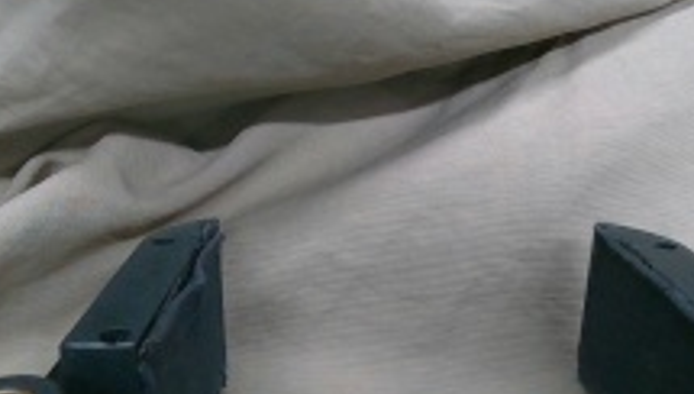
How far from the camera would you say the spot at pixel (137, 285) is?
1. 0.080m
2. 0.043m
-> 1. 0.080m
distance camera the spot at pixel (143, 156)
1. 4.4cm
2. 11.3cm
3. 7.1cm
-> 2. 11.3cm
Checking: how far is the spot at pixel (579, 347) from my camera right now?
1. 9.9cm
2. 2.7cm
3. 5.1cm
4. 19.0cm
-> 1. 9.9cm
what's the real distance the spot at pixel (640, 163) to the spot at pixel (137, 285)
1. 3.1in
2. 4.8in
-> 1. 3.1in
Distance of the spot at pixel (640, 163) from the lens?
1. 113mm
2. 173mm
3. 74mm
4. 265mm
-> 1. 113mm
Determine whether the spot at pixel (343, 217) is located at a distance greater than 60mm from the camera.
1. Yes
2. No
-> 1. Yes
